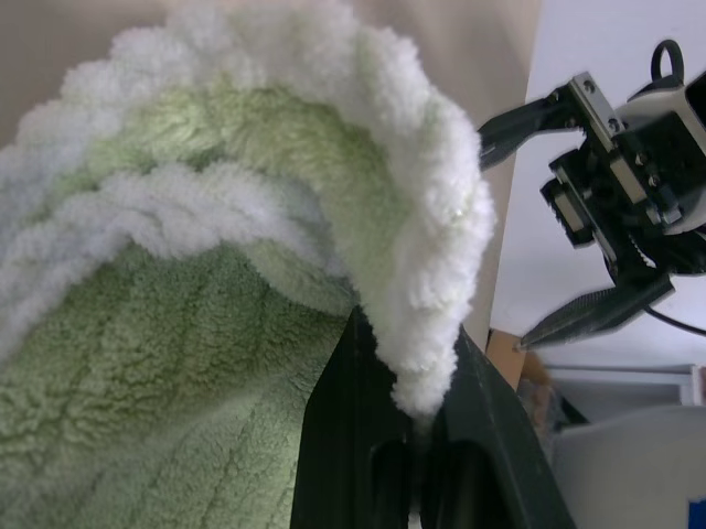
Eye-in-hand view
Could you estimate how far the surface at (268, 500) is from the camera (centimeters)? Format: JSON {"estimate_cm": 9.4}
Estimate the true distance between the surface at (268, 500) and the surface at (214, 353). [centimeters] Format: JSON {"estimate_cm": 4.1}
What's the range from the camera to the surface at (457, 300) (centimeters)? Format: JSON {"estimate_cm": 6.1}
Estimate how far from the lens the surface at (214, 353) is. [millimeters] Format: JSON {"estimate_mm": 76}
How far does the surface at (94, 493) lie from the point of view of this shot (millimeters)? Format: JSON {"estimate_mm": 70}
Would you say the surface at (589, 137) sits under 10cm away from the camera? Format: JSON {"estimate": false}
